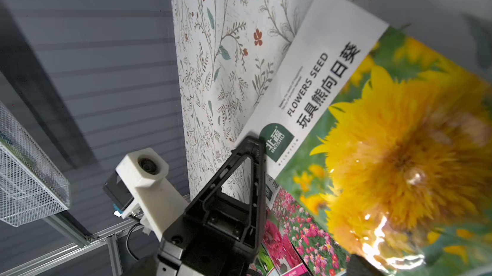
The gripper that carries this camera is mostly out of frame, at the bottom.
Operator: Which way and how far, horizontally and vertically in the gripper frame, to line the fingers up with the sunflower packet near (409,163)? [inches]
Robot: right by 3.3 inches / up by 1.4 inches
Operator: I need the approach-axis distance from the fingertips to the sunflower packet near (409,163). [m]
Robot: 0.034 metres
